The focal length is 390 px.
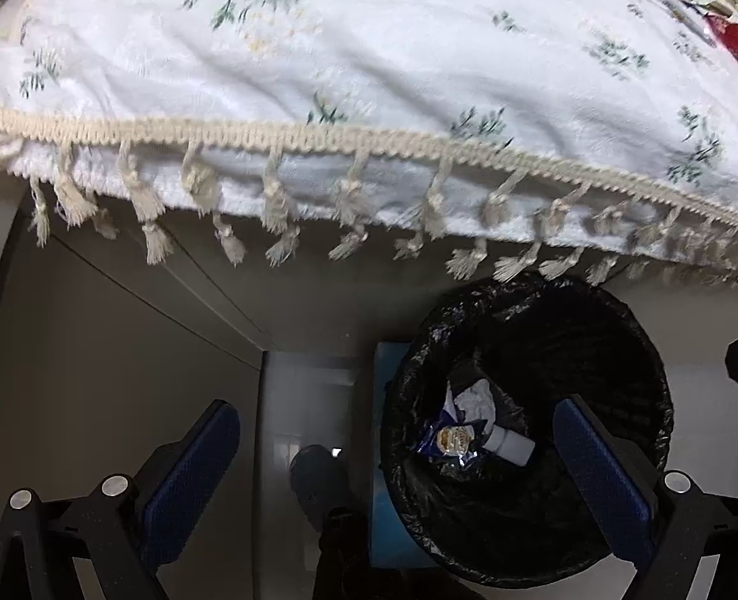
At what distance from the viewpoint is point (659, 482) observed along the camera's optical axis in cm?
5.9

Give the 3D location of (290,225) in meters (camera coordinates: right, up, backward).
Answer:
(-0.036, 0.034, -0.175)

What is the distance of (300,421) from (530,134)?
833 millimetres

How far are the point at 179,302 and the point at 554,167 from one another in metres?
0.403

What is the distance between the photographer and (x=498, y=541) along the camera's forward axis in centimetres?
31.6

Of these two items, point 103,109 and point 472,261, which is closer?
point 103,109

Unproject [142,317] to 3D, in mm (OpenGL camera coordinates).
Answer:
(-216, -17, -330)

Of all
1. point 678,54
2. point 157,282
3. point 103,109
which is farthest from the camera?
point 157,282

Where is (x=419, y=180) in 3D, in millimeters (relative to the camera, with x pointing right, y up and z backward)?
(19, 46, -146)

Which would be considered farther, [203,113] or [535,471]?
[535,471]

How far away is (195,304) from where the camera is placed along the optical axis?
1.504 ft

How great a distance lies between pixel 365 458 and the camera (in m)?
0.827

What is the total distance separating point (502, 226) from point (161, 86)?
15.8cm

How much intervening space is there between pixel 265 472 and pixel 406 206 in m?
0.833

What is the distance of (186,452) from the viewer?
79 millimetres

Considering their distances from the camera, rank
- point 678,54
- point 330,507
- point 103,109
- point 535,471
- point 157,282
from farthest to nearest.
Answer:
point 330,507, point 535,471, point 157,282, point 678,54, point 103,109

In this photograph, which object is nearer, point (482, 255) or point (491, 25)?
point (491, 25)

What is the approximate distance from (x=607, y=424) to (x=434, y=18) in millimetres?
418

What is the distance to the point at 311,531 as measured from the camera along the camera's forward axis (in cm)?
79.4

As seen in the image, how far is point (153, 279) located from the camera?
346 millimetres

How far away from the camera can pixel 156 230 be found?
0.159 meters

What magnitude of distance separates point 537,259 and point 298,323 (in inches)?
16.39

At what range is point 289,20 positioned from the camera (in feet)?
0.378
